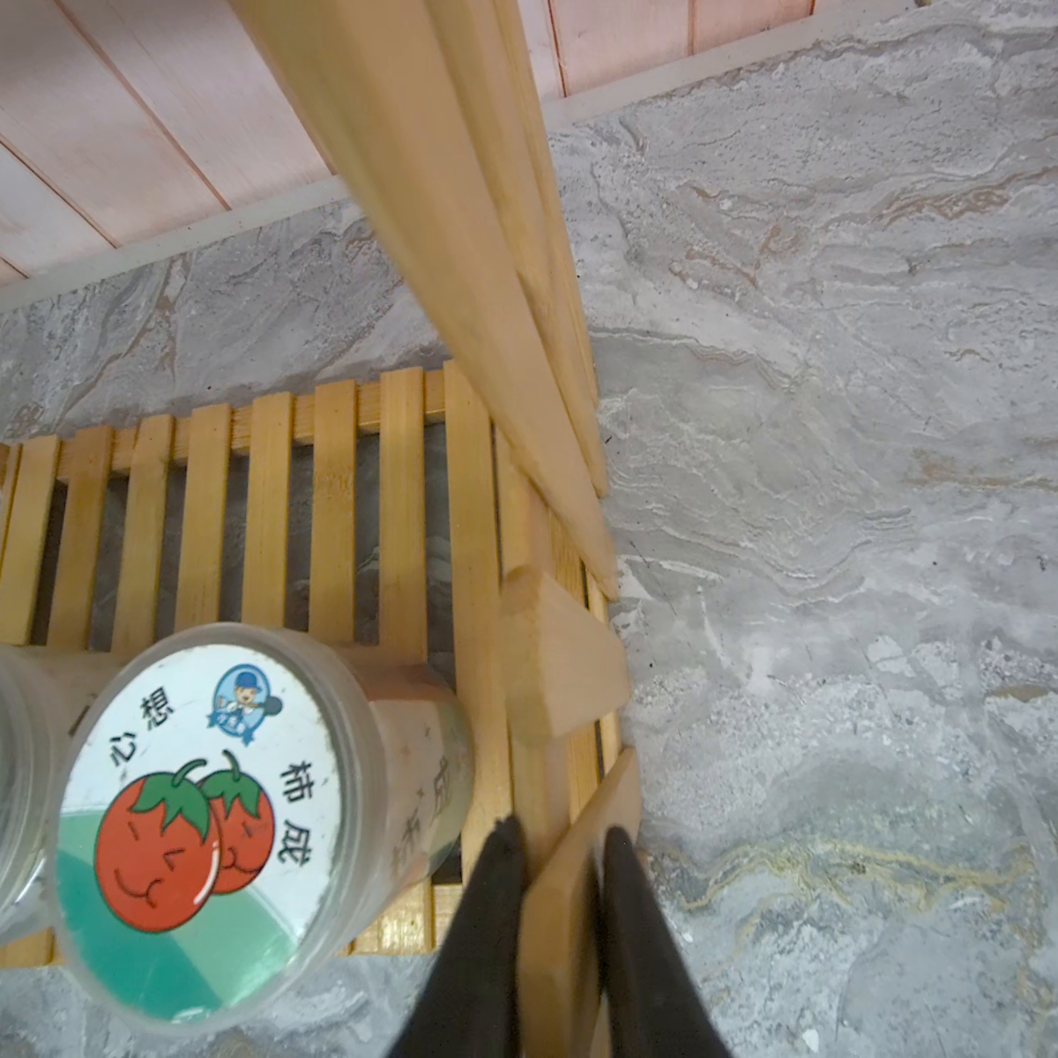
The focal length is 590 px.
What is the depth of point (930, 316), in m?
0.252
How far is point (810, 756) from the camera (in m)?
0.218
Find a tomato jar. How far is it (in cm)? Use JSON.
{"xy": [264, 799], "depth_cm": 13.4}
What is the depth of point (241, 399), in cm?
30.7
